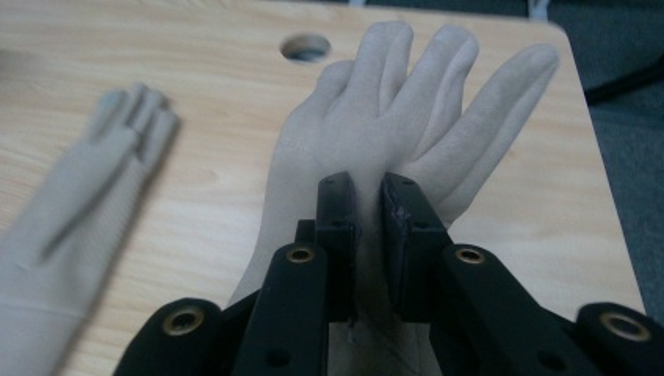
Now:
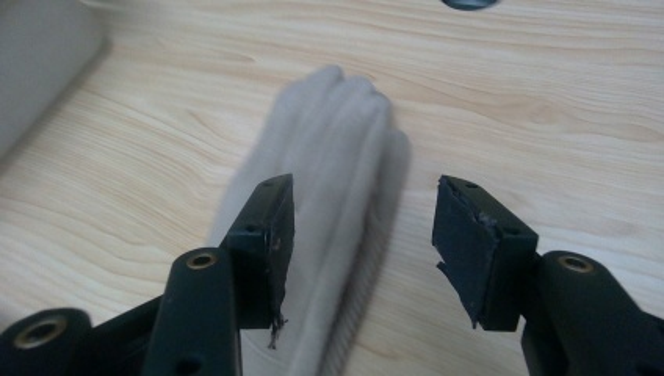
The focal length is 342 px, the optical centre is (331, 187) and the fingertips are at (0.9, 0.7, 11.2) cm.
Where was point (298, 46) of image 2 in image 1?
[166, 91]
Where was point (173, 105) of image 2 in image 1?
[42, 142]
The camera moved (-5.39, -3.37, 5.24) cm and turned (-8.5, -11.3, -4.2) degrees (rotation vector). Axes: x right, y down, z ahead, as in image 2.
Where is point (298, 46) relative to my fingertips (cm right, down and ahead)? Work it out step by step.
Same point in image 1: (166, 91)
Lens distortion: small
Without the rotation = (166, 91) rotated by (8.5, 11.3, 4.2) degrees = (245, 33)
Parallax in x = 245 - 298 = -53 px
Pixels from centre = 245 - 331 = -86 px
Depth = (focal length * move right - pixels from centre * move ahead) / parallax = (342 * (-5.39) - (-86) * 5.24) / (-53) = (-1843.38 - (-450.64)) / (-53) = -1392.74 / (-53) = 26.3 cm
Right of the camera = (x - centre x) * depth / focal length = (298 - 331) * 26.3 / 342 = -2.5 cm
Down from the camera = (y - centre y) * depth / focal length = (46 - 187) * 26.3 / 342 = -10.8 cm
Offset = (right, down, depth) - fingertips = (-2.5, -10.8, 26.3) - (0.9, 0.7, 11.2) = (-3.4, -11.5, 15.1) cm
Between the fingers? no
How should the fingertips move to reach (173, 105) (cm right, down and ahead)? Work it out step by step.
Same point in image 1: (42, 142)
Lens distortion: small
Without the rotation = (42, 142) rotated by (8.5, 11.3, 4.2) degrees = (140, 81)
Parallax in x = 140 - 173 = -33 px
Pixels from centre = 140 - 331 = -191 px
Depth = (focal length * move right - pixels from centre * move ahead) / parallax = (342 * (-5.39) - (-191) * 5.24) / (-33) = (-1843.38 - (-1000.84)) / (-33) = -842.54 / (-33) = 25.5 cm
Right of the camera = (x - centre x) * depth / focal length = (173 - 331) * 25.5 / 342 = -11.8 cm
Down from the camera = (y - centre y) * depth / focal length = (105 - 187) * 25.5 / 342 = -6.1 cm
Offset = (right, down, depth) - fingertips = (-11.8, -6.1, 25.5) - (0.9, 0.7, 11.2) = (-12.7, -6.8, 14.3) cm
Between the fingers? no
